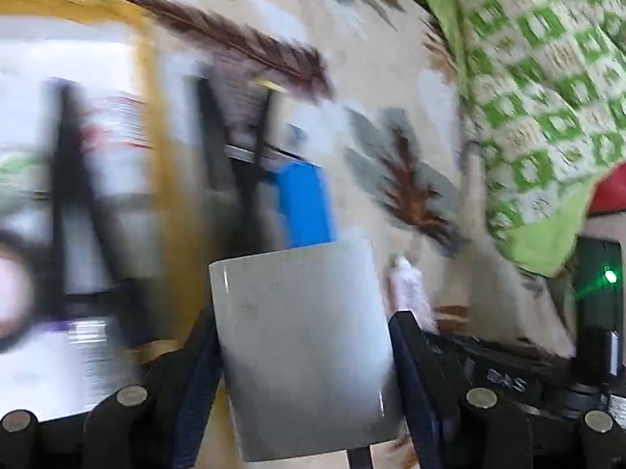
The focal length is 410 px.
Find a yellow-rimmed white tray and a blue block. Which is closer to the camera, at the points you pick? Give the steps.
Yellow-rimmed white tray: pixel (152, 80), depth ≈ 21.5 cm
Blue block: pixel (305, 200), depth ≈ 26.3 cm
Compare the depths: 21.5 < 26.3
Answer: yellow-rimmed white tray
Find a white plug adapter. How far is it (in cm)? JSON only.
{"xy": [305, 347], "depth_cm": 10.5}
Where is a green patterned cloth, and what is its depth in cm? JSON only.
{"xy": [579, 80], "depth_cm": 33.5}
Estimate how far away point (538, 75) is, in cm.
36.4
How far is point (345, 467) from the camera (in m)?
0.223
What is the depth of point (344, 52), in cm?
36.5
